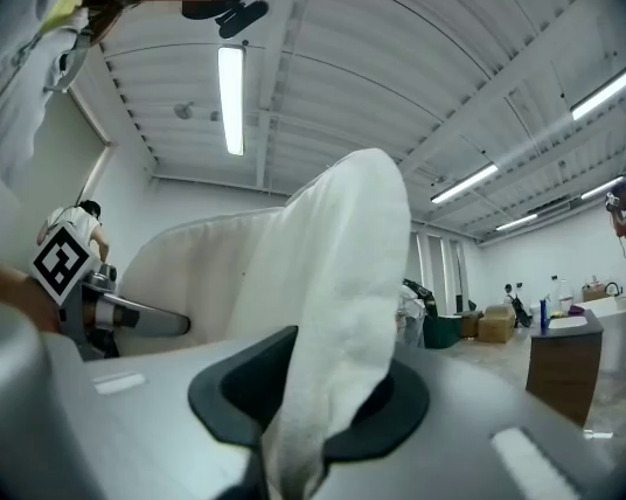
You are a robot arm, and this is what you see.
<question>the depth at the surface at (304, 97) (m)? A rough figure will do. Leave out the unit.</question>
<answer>1.42</answer>
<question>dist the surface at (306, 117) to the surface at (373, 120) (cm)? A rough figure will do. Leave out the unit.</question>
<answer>75</answer>
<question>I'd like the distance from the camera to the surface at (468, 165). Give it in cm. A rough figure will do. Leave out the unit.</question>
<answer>200</answer>
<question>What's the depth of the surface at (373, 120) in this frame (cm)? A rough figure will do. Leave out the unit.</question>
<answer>164</answer>
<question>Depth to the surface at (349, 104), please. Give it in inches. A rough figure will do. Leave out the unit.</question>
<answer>58</answer>
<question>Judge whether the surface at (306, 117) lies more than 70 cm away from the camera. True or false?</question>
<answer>True.</answer>
